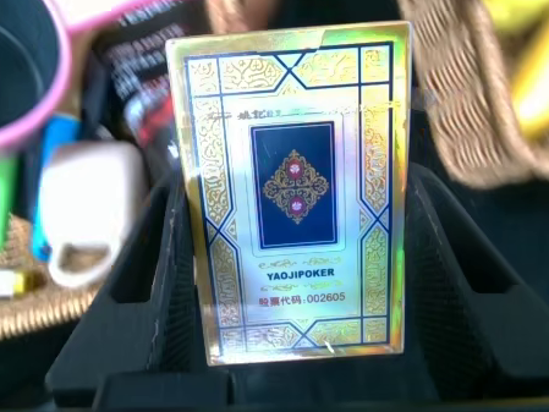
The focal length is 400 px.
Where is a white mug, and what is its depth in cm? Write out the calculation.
Location: (92, 183)
Endpoints: (93, 142), (93, 281)
Size in pixels = 281 - 142 = 139 px
Real size ~ 6.4 cm
Depth = focal length * real size / size in pixels = 400 * 6.4 / 139 = 18.4 cm
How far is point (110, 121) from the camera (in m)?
0.202
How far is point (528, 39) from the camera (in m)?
0.211
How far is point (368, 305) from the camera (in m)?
0.108
